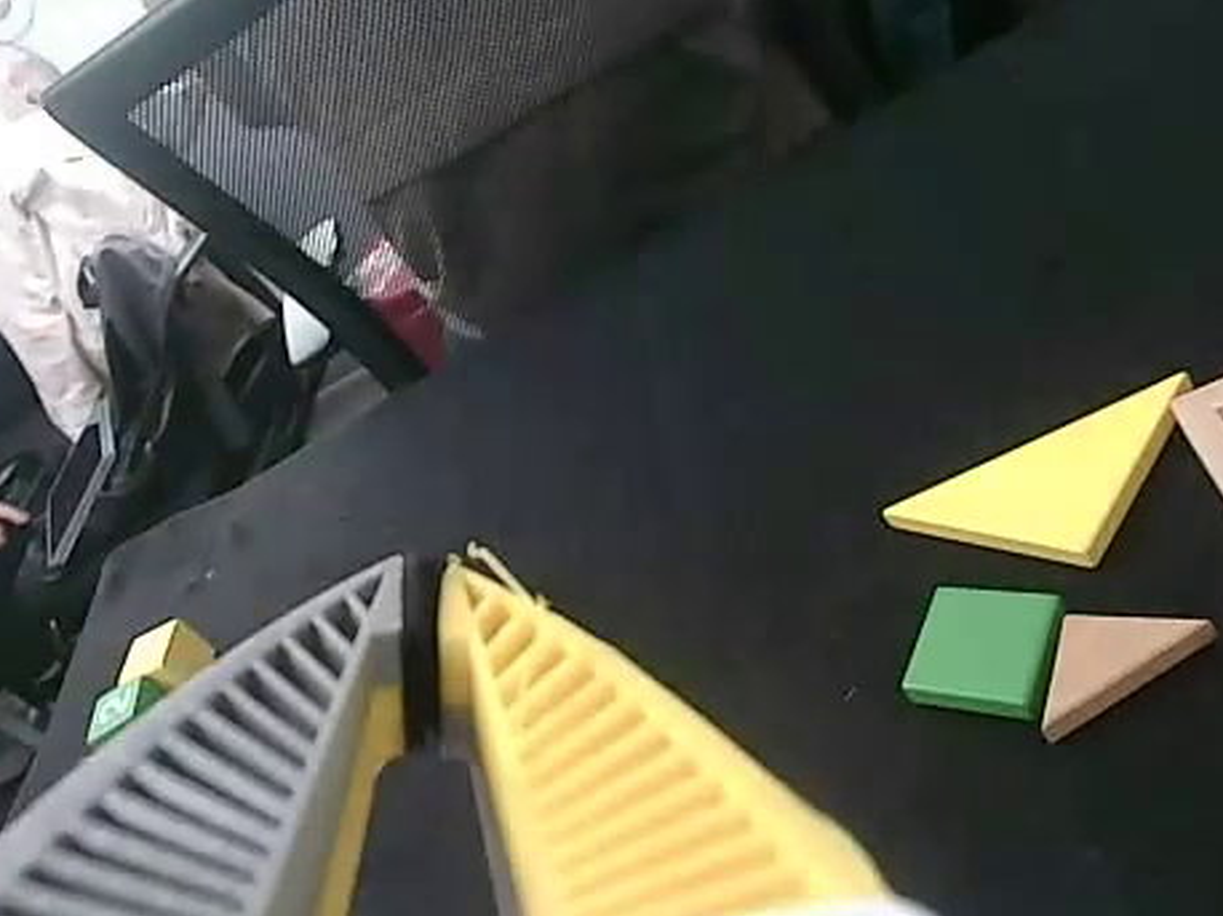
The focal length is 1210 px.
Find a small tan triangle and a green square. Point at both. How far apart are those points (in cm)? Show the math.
Small tan triangle: pixel (1106, 655), depth ≈ 32.7 cm
Green square: pixel (986, 642), depth ≈ 35.1 cm
Difference across the image ≈ 2.3 cm
Depth difference = 35.1 - 32.7 = 2.4 cm
Distance = √(difference across the image² + depth difference²) = √(2.3² + 2.4²) = 3.3 cm
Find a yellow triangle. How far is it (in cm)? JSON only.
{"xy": [1053, 500], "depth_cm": 37.2}
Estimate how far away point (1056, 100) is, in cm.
52.2
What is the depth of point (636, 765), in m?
0.09
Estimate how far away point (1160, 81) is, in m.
0.49
